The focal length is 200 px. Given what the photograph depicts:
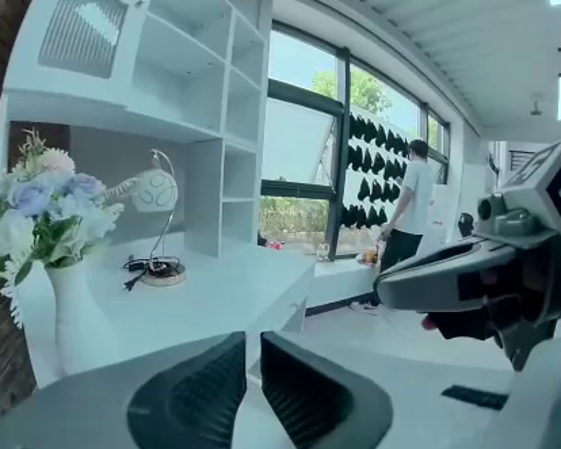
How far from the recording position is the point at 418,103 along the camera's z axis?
104.76 inches

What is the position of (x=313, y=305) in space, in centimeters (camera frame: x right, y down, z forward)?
(30.6, 72.3, 175.6)

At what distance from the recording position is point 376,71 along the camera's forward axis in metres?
2.137

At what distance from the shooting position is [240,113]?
3.421ft

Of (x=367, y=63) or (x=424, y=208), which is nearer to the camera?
(x=424, y=208)

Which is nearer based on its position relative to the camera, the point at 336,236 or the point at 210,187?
the point at 210,187

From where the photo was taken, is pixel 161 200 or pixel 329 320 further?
pixel 329 320

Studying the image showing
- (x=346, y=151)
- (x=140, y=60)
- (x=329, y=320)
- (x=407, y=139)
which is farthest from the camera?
(x=407, y=139)

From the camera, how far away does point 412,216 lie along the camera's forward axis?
5.633 feet

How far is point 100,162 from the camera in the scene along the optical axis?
2.739 ft

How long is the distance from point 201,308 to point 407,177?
6.330 ft

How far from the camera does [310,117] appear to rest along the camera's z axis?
1869mm

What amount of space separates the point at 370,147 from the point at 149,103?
2248 millimetres

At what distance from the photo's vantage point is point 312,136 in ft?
6.299

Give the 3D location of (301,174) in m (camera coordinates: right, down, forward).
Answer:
(0.204, -0.478, 1.940)

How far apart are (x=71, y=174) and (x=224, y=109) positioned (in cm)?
72.7

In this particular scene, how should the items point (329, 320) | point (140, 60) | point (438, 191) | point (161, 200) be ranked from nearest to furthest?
point (161, 200), point (140, 60), point (329, 320), point (438, 191)

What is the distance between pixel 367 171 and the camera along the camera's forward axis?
2.274 metres

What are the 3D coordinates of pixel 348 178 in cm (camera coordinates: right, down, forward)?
(73.3, -49.1, 214.8)

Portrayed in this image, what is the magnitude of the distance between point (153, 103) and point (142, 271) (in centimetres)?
69.2

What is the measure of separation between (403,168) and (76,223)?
124.66 inches

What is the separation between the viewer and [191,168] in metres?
0.879

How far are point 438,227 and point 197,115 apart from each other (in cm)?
271.9
